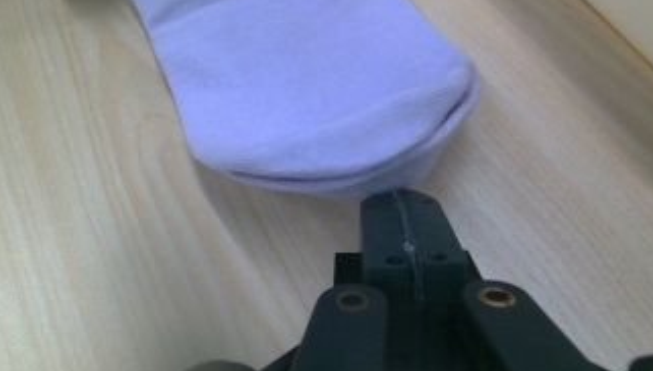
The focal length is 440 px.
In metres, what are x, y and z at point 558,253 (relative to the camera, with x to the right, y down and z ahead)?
(0.063, 0.018, 0.115)

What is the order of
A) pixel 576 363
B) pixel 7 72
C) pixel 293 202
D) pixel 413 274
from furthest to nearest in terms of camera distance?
pixel 7 72, pixel 293 202, pixel 413 274, pixel 576 363

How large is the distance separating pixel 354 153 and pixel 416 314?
0.139ft

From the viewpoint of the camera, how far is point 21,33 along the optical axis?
0.168 meters

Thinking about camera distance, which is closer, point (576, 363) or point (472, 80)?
point (576, 363)

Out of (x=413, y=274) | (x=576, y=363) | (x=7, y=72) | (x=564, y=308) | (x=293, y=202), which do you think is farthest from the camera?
(x=7, y=72)

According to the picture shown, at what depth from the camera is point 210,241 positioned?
5.03 inches

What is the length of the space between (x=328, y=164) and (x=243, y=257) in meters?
0.042

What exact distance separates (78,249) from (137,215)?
1.9 centimetres

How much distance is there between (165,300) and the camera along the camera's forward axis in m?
0.122

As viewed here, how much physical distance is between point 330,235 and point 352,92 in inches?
1.60

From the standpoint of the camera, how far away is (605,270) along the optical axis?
0.112 m

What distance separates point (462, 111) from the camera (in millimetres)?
109

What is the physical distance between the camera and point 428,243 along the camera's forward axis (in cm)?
7.9

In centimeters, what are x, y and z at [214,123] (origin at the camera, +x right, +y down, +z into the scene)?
(-3.1, -1.7, 12.7)

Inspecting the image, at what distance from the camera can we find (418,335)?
7.3cm

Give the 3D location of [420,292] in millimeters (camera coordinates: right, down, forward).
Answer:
(16, 18, 73)

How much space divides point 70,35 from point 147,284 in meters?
0.099

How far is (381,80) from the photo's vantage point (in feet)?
0.416

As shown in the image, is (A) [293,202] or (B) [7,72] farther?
(B) [7,72]

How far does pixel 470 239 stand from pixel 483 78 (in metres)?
0.054

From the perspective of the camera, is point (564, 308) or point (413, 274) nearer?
point (413, 274)

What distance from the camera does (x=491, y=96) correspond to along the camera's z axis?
13.7cm
